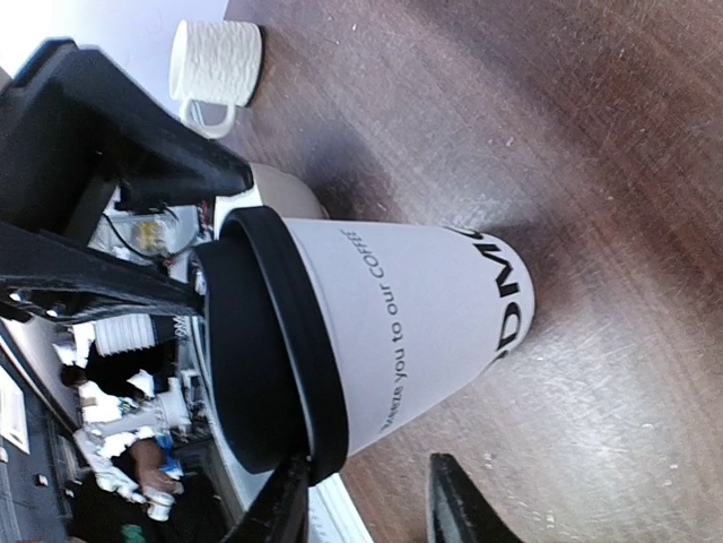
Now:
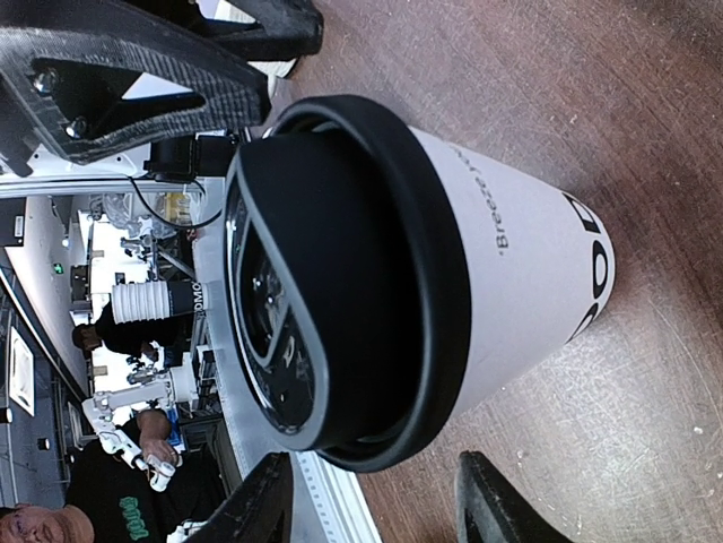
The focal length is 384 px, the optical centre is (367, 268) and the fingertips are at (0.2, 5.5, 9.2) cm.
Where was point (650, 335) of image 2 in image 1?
[594, 341]
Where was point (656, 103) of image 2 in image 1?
[587, 121]
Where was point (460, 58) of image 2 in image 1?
[403, 86]
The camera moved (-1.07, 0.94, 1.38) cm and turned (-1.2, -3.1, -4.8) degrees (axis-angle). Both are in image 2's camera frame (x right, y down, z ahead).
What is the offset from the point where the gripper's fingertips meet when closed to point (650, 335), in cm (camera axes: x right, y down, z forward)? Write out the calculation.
Same point in image 1: (594, 341)
Lens distortion: too large to triangulate
Depth by eye: about 11.5 cm
Right of the camera: about 10.6 cm
Down from the camera: about 2.5 cm
From the fingertips = (right, down, depth) - fingertips = (10.6, 2.5, 11.5) - (0.2, 5.5, 9.2) = (10.4, -3.0, 2.3) cm
Between the fingers? no
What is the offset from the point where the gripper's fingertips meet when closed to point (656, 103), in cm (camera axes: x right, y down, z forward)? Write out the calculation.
Same point in image 1: (587, 121)
Lens distortion: too large to triangulate
Depth by eye: about 10.4 cm
Right of the camera: about 10.7 cm
Down from the camera: about -6.1 cm
From the fingertips = (right, down, depth) - fingertips = (10.7, -6.1, 10.4) - (0.2, 5.5, 9.2) = (10.5, -11.6, 1.2) cm
Between the fingers? no
